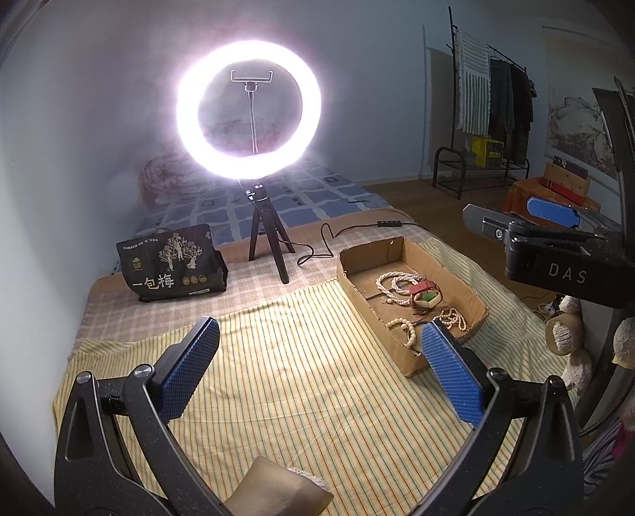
> Which of the two, pixel <217, 196> or pixel <215, 68>, is further from the camera?
pixel <217, 196>
> What's the camera depth reading for pixel <475, 228> (inches)? Digits only.
5.2
> I want to know how far pixel <215, 68> is from pixel <376, 372>. [inches] Digits only.
20.9
